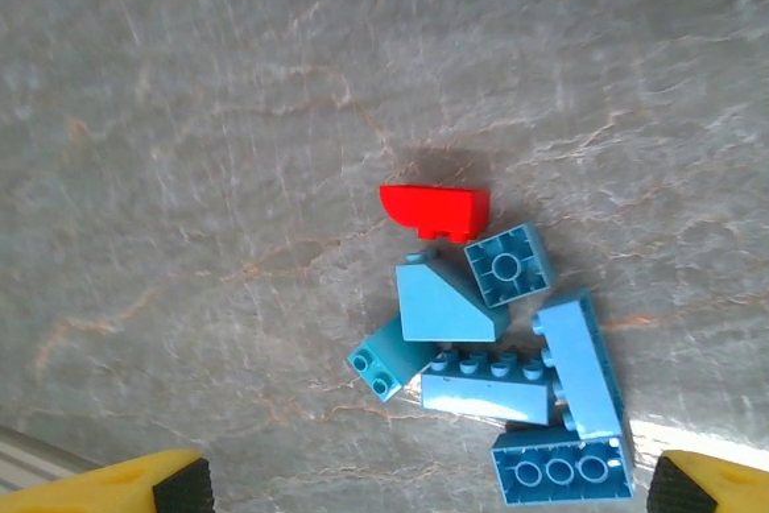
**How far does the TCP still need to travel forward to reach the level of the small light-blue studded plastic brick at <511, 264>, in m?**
0.160 m.

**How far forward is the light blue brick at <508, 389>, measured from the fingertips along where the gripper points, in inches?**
5.0 in.

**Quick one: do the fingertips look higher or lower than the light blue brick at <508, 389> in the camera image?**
Lower.

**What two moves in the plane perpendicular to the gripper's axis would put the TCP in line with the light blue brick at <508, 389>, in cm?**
Right 3.8 cm / down 8.1 cm.

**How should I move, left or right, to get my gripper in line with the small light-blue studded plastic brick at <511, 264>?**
Right.

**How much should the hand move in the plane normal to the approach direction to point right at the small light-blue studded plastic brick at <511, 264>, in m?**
Right 0.040 m / down 0.031 m.

